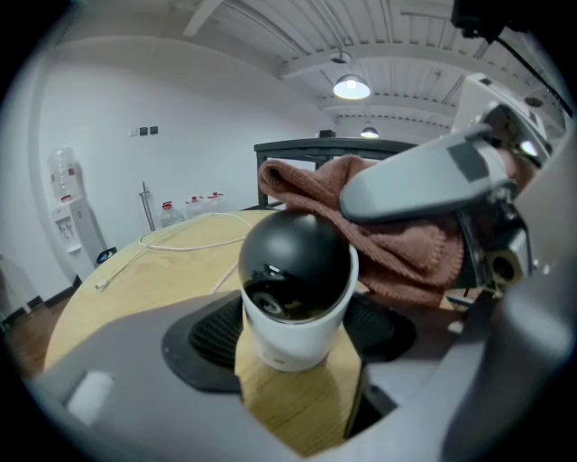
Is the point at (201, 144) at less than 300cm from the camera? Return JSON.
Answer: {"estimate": true}
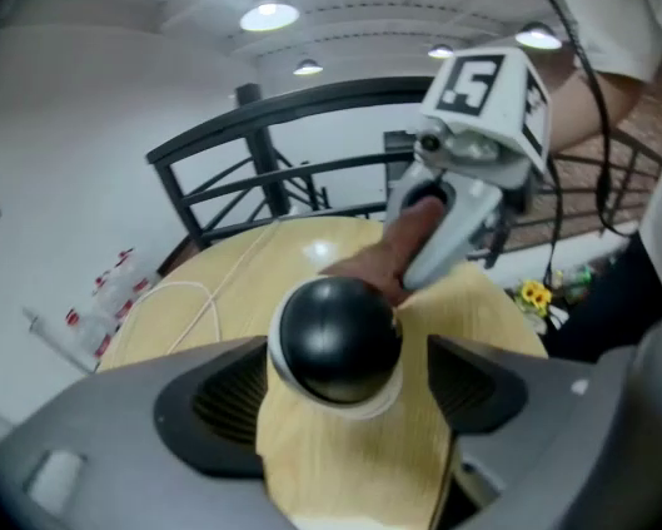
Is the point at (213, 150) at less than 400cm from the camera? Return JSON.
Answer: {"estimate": true}
